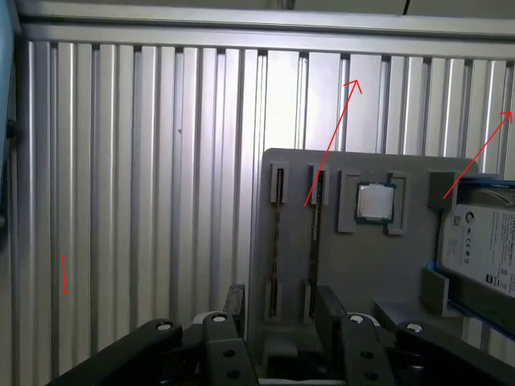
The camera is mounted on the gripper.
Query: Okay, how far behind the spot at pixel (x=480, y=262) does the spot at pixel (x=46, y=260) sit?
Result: 7 centimeters.
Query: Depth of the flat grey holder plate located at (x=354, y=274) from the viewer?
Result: 30 centimeters.
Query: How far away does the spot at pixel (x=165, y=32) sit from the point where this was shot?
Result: 30 centimeters.
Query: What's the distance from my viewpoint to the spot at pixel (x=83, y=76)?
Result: 30 centimeters.
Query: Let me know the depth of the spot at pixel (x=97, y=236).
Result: 31 centimeters.
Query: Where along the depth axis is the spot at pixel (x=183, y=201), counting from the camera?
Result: 31 centimeters.
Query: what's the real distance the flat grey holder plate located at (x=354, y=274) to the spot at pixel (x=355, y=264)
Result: 1 centimeter.
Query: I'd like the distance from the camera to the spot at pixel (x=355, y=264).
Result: 30 centimeters.
